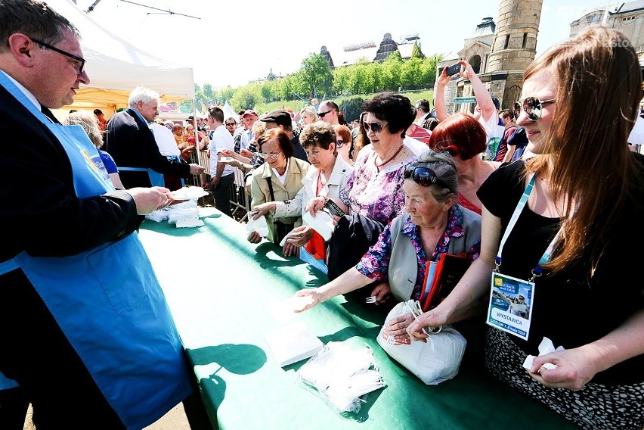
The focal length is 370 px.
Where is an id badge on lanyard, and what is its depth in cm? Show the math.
Location: (515, 288)
Edge pixels: (509, 332), (533, 175)
Apparent span = √((533 − 509)² + (332 − 175)²) = 159 px
True span ≈ 37.2 cm
Distance = focal length × true span / apparent span = 370 × 37.2 / 159 = 86.6 cm
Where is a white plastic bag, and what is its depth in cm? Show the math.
Location: (428, 353)
Edge pixels: (380, 329), (459, 366)
Apparent span = √((459 − 380)² + (366 − 329)²) = 87 px
True span ≈ 22.1 cm
Distance = focal length × true span / apparent span = 370 × 22.1 / 87 = 94.0 cm
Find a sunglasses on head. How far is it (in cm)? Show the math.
Location: (422, 176)
Edge pixels: (404, 168), (449, 187)
Apparent span = √((449 − 404)² + (187 − 168)²) = 49 px
True span ≈ 13.9 cm
Distance = focal length × true span / apparent span = 370 × 13.9 / 49 = 105.0 cm
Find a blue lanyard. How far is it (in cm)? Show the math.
Location: (511, 226)
Edge pixels: (530, 281), (532, 174)
Apparent span = √((532 − 530)² + (281 − 174)²) = 107 px
True span ≈ 25.1 cm
Distance = focal length × true span / apparent span = 370 × 25.1 / 107 = 86.8 cm
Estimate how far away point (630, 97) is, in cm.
71.9
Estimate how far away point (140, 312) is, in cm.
97.8
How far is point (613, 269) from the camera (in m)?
0.758
